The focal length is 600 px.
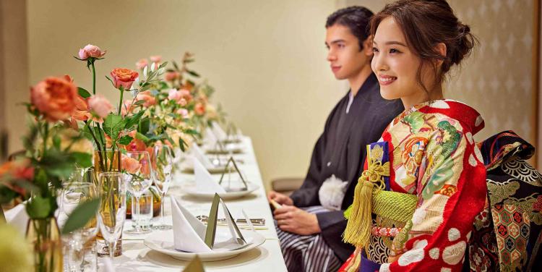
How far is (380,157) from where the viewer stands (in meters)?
1.53

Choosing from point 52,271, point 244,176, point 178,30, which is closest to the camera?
point 52,271

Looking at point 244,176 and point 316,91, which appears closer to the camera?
point 244,176

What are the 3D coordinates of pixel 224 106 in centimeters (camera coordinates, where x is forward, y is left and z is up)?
(566, 44, 28)

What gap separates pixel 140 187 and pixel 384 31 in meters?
0.76

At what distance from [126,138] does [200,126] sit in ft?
10.8

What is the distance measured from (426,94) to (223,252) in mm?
692

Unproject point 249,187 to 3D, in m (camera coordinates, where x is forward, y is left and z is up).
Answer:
(2.34, 0.08, -0.20)

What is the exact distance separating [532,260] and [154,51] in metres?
4.65

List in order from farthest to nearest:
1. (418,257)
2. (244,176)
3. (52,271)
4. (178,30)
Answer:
(178,30) → (244,176) → (418,257) → (52,271)

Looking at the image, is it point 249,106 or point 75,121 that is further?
point 249,106

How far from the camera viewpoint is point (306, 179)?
120 inches

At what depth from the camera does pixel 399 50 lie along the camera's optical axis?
62.6 inches

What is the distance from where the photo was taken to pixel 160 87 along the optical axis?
256 centimetres

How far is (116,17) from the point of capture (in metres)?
5.53

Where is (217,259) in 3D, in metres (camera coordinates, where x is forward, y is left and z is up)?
(1.33, 0.12, -0.27)

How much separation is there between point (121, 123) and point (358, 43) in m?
1.52

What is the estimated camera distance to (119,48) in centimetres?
553

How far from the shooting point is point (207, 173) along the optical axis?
85.1 inches

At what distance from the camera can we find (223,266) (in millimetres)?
1300

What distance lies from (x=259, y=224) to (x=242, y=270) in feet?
1.51

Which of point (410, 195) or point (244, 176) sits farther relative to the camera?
point (244, 176)

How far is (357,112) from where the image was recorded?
2623 millimetres
